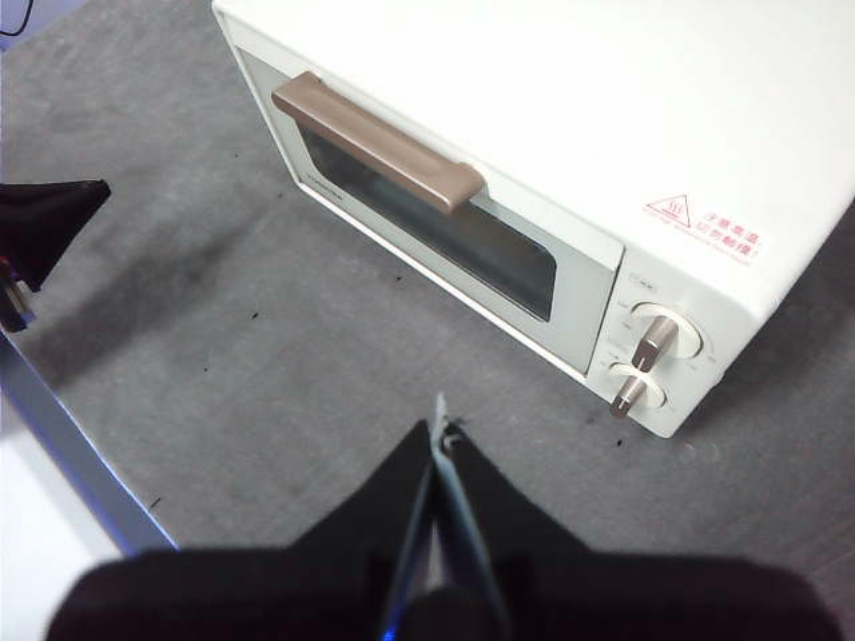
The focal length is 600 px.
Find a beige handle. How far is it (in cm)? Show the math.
Location: (381, 146)
Opposite edges: (363, 163), (388, 123)
Span in pixels = sqrt((388 - 363)**2 + (163 - 123)**2) = 47 px
True span ~ 2.5 cm
Distance = focal length * true span / span in pixels = 600 * 2.5 / 47 = 31.9 cm
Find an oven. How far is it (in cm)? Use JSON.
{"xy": [561, 120], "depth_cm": 29.6}
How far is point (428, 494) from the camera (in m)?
0.106
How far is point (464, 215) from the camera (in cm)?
35.6
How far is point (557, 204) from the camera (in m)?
0.280
